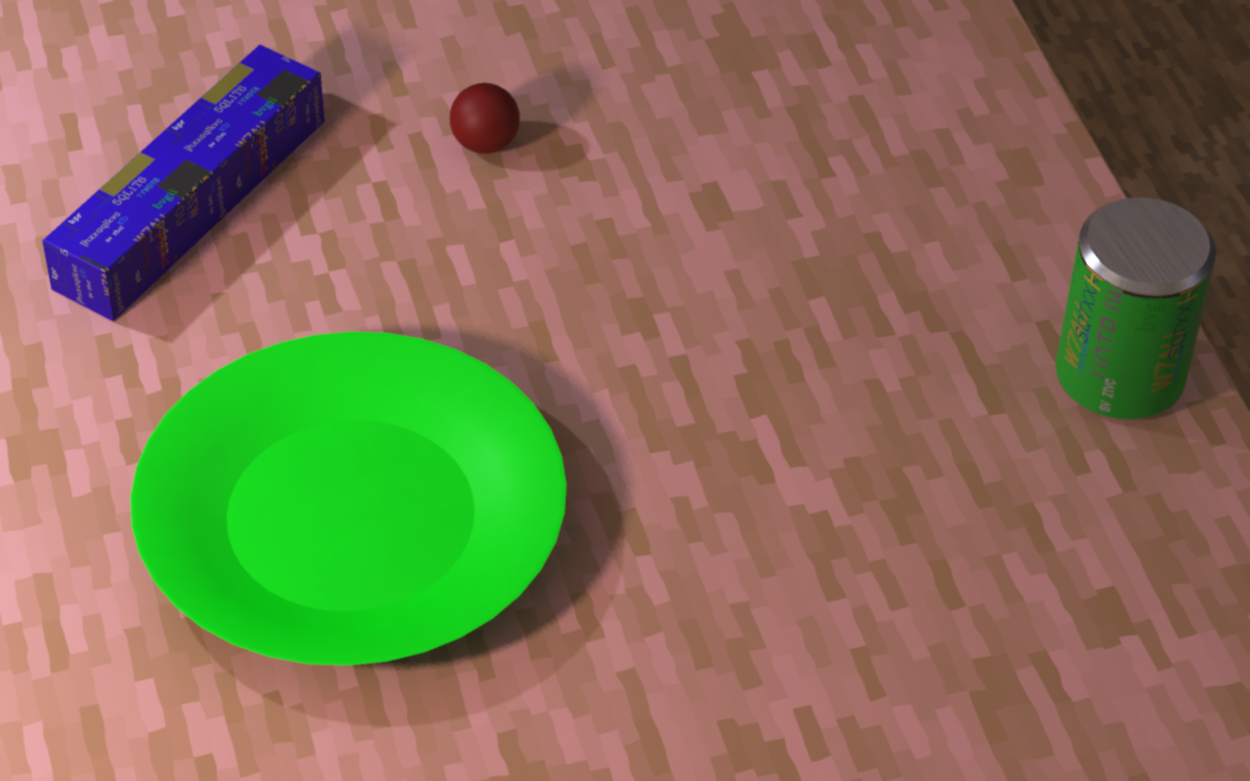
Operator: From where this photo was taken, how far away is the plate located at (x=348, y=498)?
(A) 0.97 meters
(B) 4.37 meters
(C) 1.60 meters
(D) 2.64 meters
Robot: C
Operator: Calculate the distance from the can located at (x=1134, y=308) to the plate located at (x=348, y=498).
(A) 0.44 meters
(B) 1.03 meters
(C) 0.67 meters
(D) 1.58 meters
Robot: A
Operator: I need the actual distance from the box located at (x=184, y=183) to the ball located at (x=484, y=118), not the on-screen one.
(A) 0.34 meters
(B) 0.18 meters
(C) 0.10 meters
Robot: B
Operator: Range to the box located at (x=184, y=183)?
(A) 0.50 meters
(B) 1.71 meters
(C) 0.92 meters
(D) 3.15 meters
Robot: B
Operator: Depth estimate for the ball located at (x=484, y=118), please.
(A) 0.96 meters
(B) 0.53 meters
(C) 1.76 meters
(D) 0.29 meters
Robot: C
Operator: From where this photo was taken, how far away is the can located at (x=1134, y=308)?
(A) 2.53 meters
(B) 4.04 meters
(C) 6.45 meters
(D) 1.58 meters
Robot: D
